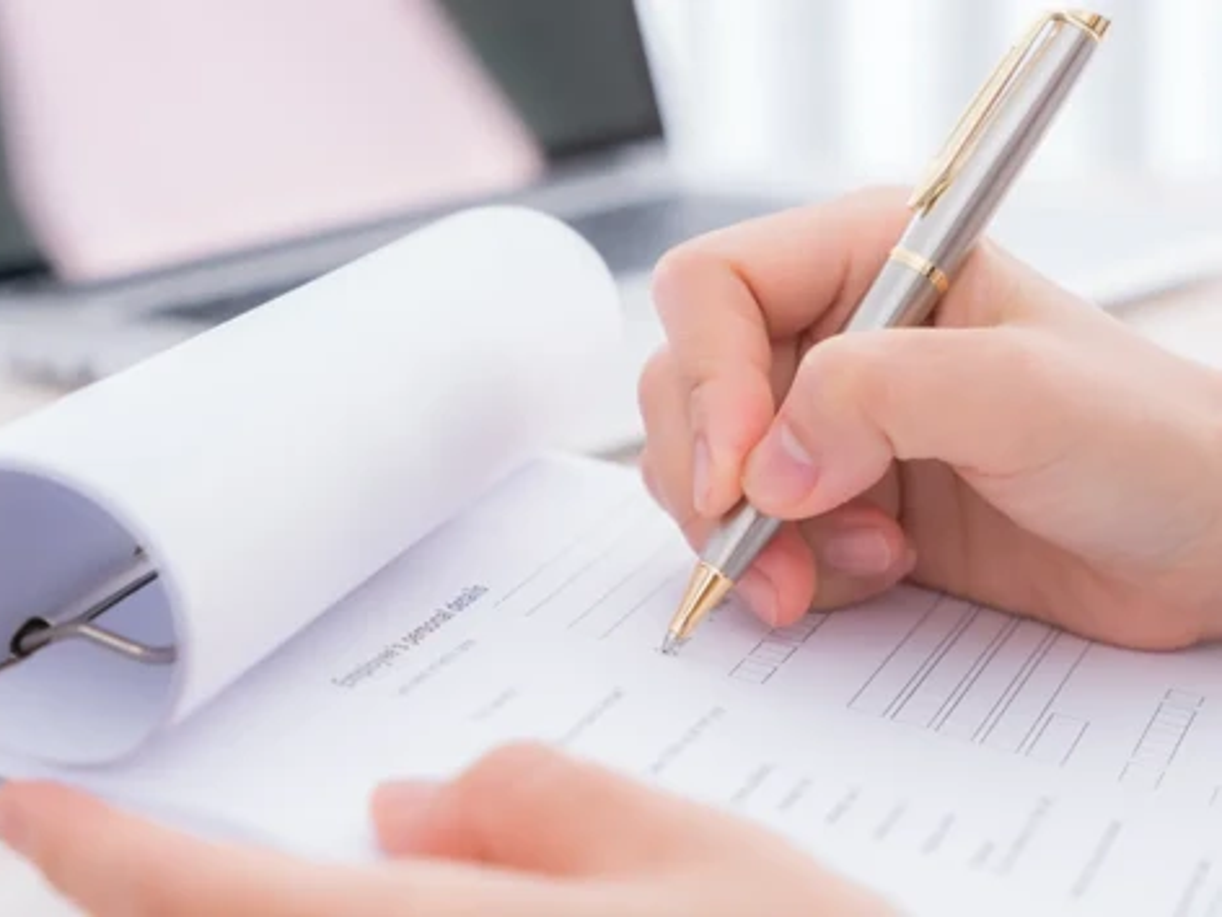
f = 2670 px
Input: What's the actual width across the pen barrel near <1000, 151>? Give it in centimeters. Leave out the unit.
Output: 1.3
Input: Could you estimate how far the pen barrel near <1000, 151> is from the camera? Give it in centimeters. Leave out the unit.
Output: 63.3
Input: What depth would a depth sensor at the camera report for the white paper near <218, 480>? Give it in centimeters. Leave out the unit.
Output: 56.9
